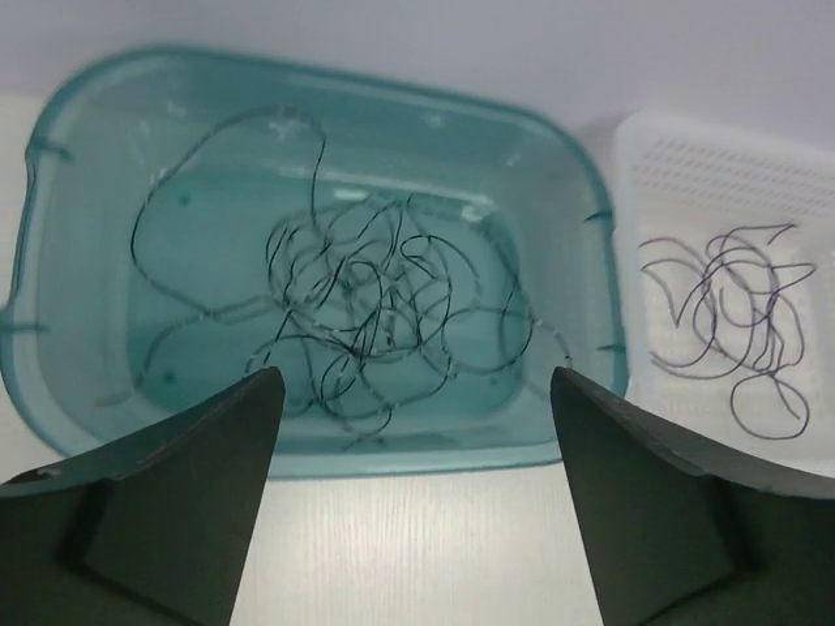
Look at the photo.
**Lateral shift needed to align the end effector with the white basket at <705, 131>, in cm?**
right 23.5

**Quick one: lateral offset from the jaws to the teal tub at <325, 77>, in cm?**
left 5.0

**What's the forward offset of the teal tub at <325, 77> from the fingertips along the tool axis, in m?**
0.257

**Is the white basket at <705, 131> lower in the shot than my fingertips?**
no

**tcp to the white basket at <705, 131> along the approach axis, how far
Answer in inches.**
10.9

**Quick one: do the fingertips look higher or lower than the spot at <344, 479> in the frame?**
higher

